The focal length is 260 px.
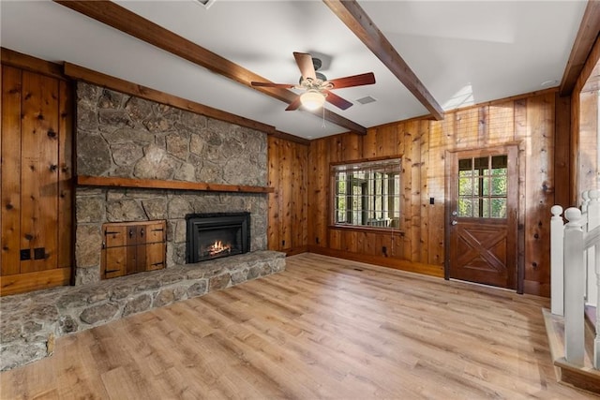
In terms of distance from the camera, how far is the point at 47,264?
2.80m

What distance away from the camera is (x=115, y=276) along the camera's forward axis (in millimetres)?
3102

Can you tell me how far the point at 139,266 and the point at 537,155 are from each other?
5381 mm

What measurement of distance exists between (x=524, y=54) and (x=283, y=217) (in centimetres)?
435

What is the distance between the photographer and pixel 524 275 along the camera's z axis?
11.2ft

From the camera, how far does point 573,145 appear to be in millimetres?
3006

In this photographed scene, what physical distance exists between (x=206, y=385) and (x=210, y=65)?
2693 millimetres

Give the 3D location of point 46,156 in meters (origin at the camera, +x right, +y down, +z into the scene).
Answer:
(-2.77, -0.47, 2.79)

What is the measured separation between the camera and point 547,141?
3291 mm

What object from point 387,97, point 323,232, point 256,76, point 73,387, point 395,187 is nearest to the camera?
point 73,387

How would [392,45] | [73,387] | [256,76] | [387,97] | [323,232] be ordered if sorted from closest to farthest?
[73,387]
[392,45]
[256,76]
[387,97]
[323,232]

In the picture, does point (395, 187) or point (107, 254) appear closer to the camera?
point (107, 254)

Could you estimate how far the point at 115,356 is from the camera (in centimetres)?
200

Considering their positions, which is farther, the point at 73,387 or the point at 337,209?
the point at 337,209

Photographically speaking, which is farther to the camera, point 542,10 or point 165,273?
point 165,273

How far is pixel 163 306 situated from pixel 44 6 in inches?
114

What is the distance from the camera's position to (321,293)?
3.34 metres

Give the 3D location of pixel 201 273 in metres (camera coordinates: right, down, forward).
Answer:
(-1.29, 0.95, 3.33)

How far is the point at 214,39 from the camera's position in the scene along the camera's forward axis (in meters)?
2.28

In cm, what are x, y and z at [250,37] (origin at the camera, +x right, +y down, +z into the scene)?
(-43, -142, 222)

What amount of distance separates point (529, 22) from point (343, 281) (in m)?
3.42

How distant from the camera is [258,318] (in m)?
2.62

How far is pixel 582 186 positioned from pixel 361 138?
3.19 metres
